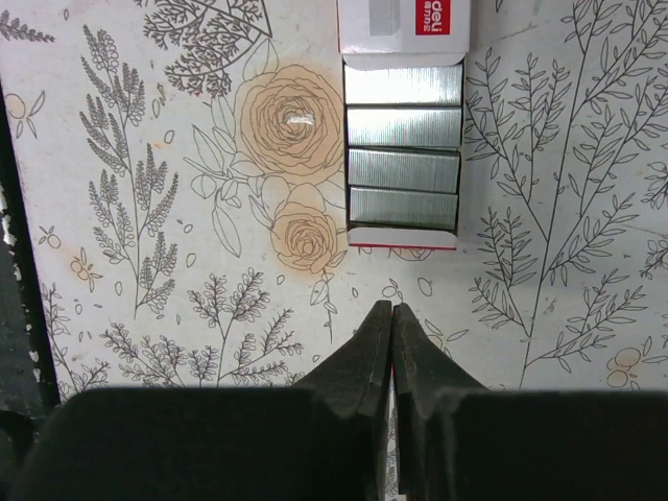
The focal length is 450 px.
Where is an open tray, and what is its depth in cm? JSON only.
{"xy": [404, 238], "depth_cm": 15.5}
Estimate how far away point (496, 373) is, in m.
0.184
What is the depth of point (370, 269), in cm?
17.2
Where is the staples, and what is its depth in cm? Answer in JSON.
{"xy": [404, 146], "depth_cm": 14.6}
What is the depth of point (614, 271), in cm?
16.3
